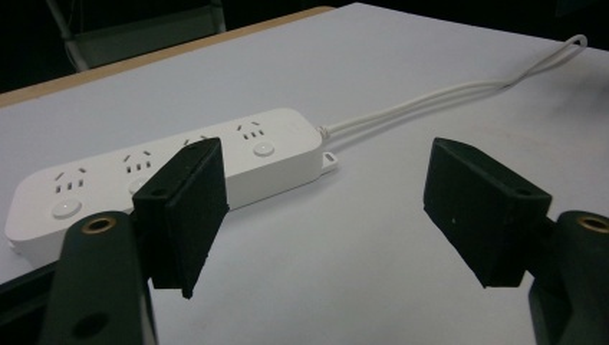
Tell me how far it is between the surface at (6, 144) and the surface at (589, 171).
52.2 cm.
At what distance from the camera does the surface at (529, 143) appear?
28.2 cm.
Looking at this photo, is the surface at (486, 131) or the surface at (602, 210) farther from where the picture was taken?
The surface at (486, 131).
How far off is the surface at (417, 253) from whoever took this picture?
19.5 cm.
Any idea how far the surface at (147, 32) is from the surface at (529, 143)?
182.7 cm.
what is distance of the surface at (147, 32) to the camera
161.7 cm.
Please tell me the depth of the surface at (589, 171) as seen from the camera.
25.0 cm.
